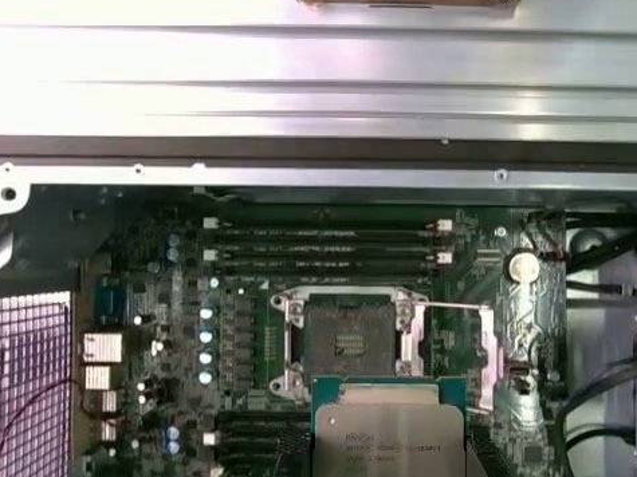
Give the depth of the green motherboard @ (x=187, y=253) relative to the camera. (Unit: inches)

13.9

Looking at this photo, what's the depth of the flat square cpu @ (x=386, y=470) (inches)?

5.9

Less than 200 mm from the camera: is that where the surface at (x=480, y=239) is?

no

